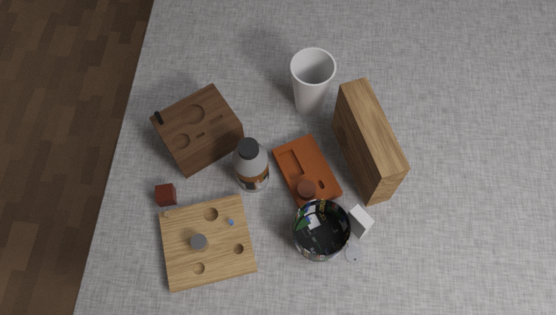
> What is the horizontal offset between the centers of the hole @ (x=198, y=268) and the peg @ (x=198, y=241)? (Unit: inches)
1.4 inches.
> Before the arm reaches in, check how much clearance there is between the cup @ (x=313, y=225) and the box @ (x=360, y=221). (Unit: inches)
0.2 inches.
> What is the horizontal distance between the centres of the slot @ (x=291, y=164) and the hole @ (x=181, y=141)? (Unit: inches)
6.7 inches.
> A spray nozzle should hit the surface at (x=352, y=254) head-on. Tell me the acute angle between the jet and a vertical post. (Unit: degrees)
0 deg.
